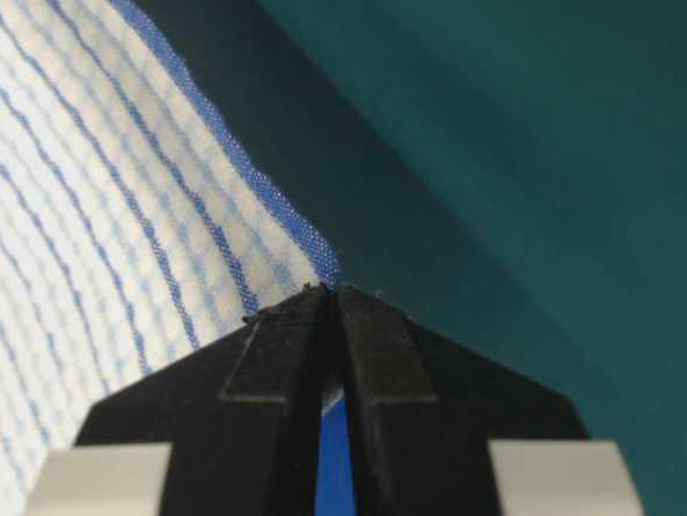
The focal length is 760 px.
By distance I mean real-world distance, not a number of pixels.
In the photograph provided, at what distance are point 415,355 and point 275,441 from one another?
32 millimetres

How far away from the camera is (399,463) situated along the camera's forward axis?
0.256 ft

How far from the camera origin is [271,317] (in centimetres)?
12.7

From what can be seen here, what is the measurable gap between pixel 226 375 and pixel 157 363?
0.12 meters

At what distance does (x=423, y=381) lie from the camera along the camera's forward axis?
96mm

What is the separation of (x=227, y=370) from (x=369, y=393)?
0.066ft

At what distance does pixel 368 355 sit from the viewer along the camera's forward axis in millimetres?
106

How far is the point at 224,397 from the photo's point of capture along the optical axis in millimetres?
90

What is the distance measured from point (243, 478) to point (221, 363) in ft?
0.09

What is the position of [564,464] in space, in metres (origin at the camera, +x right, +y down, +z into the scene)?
(0.022, 0.021, 0.076)

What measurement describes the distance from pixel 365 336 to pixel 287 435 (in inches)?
1.25

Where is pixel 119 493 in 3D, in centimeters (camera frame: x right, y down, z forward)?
(-2.1, 2.2, 7.1)

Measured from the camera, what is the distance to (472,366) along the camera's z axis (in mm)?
99

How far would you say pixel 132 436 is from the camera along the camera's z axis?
7.9 cm

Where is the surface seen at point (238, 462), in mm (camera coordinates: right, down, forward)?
(-11, 21, 77)

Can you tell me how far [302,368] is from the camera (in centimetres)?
10.1

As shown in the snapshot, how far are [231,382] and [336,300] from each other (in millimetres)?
47

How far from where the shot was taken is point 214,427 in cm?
8.0
